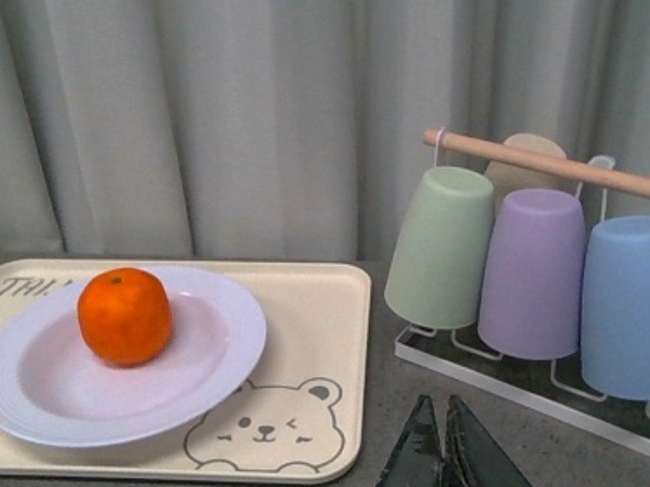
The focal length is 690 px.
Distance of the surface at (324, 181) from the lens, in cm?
69.0 cm
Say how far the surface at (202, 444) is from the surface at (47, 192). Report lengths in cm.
37.4 cm
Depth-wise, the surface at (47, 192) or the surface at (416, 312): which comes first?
the surface at (416, 312)
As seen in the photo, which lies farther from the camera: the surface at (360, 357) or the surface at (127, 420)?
the surface at (360, 357)
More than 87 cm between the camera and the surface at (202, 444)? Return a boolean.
false
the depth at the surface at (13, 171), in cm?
71.3 cm
